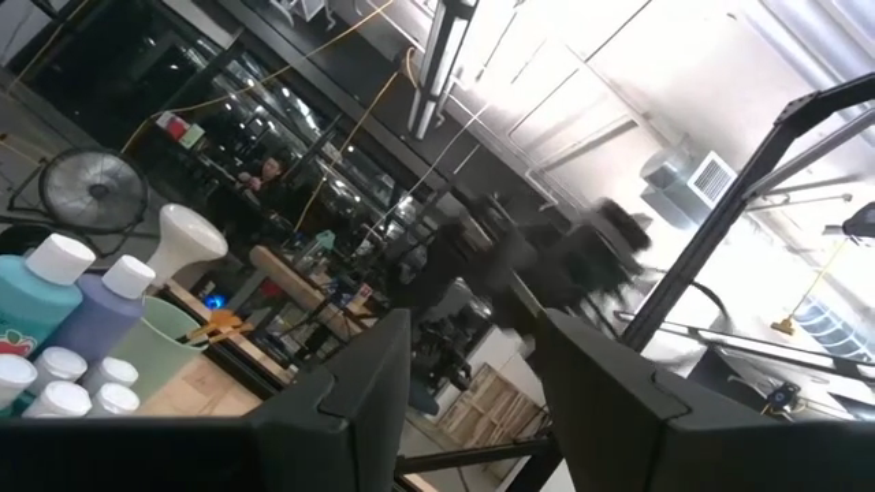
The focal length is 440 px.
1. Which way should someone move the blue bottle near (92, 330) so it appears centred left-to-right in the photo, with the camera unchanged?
right
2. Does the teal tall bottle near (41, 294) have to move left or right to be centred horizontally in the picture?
right
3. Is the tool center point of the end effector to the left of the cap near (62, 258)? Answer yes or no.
no
